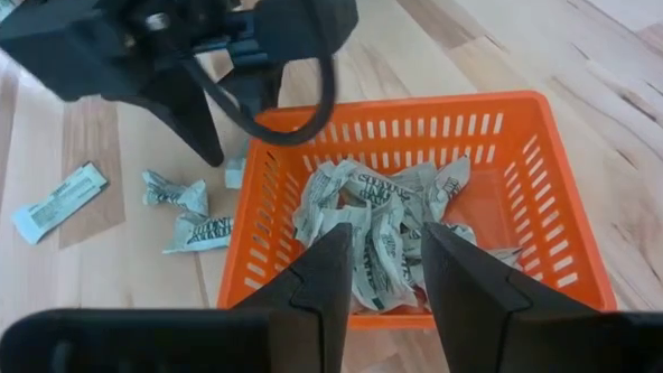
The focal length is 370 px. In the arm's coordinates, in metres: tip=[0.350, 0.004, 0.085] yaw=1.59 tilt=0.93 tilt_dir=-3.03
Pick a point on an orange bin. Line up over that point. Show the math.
Orange bin: at (516, 203)
Where the gripper would land: (394, 294)
Gap right in the image ≈ 0.070 m
Gap up in the image ≈ 0.052 m
Image right, in the arm's axes = (cos(yaw), sin(yaw)) = (cos(1.59), sin(1.59)) = (-0.019, 1.000)
Image up, in the arm's axes = (-sin(yaw), cos(yaw)) = (-1.000, -0.019)
Move = gap right · image right + gap up · image up = 0.070 · (-0.019, 1.000) + 0.052 · (-1.000, -0.019) = (-0.053, 0.069) m
Target = tip + move = (0.350, 0.004) + (-0.053, 0.069) = (0.297, 0.073) m
Length of the move = √((-0.053)² + 0.069²) = 0.087 m
Already lined up (within 0.02 m)? 0.087 ≥ 0.02, so no
